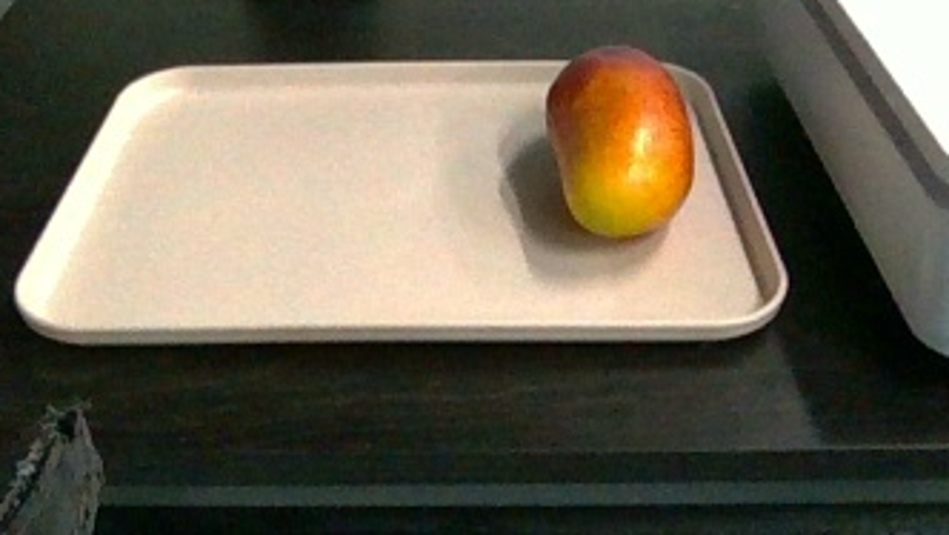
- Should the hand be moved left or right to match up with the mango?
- To grasp the mango, the jaws have to slide right.
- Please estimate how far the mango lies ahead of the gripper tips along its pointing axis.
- The approach-axis offset between the TCP and the mango is 32.8 centimeters.
